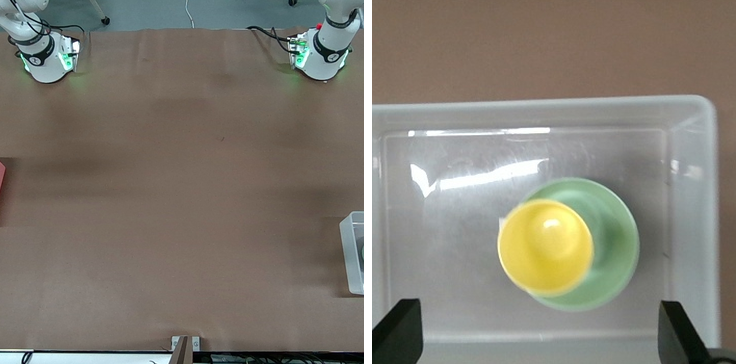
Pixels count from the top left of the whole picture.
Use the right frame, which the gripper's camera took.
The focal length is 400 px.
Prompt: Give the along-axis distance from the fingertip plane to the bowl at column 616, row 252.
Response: ~207 mm

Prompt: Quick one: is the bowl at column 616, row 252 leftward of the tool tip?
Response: no

